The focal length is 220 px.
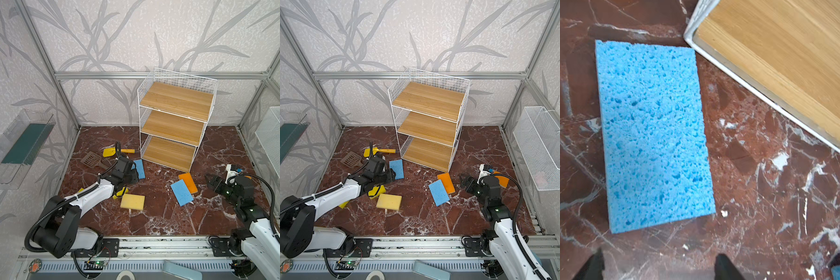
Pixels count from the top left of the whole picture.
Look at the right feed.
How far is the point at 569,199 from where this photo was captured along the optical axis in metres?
0.13

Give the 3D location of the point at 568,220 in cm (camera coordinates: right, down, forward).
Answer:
(-8.7, 5.0, 13.0)

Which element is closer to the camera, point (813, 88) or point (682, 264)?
point (682, 264)

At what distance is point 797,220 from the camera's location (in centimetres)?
22.9

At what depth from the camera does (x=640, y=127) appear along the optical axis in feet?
0.49

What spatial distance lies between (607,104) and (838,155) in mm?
250

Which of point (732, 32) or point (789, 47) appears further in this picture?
point (789, 47)

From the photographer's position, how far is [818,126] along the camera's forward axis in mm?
240

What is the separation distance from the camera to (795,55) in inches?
9.37

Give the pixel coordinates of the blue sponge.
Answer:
(655, 134)

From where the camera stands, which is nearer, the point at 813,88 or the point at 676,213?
the point at 676,213

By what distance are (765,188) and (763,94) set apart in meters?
0.08

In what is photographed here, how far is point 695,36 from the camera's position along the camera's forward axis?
18.7 centimetres

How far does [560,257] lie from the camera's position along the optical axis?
124 mm

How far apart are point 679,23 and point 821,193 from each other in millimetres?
211

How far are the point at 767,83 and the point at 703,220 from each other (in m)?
0.13

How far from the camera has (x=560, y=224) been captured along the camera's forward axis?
12.7cm

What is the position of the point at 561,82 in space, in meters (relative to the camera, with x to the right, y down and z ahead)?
(-0.098, -0.038, 0.139)
